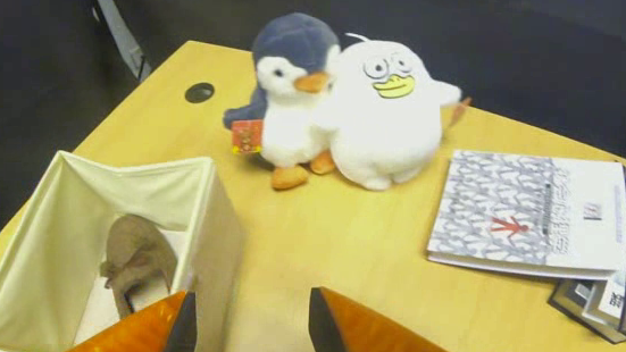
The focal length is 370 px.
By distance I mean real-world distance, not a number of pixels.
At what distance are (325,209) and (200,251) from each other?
0.711 ft

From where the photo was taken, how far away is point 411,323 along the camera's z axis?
1.249 ft

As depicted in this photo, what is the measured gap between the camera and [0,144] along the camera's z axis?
69.6 centimetres

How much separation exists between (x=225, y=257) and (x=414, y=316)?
0.733ft

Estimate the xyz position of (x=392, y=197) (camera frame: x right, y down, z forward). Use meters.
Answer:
(0.105, 0.032, 0.484)

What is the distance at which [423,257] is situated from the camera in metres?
0.431

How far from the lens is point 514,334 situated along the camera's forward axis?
0.362 m

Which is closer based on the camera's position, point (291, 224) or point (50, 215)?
point (50, 215)

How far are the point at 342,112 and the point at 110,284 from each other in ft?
1.178

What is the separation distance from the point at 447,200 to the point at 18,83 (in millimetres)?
953

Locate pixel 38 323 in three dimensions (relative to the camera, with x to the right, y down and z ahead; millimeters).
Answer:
(-281, 191, 288)

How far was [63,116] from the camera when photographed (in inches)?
33.02

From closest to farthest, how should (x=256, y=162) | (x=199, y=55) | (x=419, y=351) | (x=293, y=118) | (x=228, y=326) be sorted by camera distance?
(x=419, y=351)
(x=228, y=326)
(x=293, y=118)
(x=256, y=162)
(x=199, y=55)

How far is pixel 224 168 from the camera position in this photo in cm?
52.2

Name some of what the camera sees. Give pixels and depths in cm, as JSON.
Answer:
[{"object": "white duck", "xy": [390, 112], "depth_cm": 40.0}, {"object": "grey-brown shoe", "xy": [139, 258], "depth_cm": 39.0}, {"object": "wooden table", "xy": [355, 249], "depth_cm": 43.9}, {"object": "cream fabric storage box", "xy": [47, 243], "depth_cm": 31.9}, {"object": "blue-and-white penguin", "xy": [294, 90], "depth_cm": 39.1}]

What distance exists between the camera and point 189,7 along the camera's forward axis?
2.420 ft

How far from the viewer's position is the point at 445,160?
520 millimetres

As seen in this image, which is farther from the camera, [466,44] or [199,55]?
[199,55]
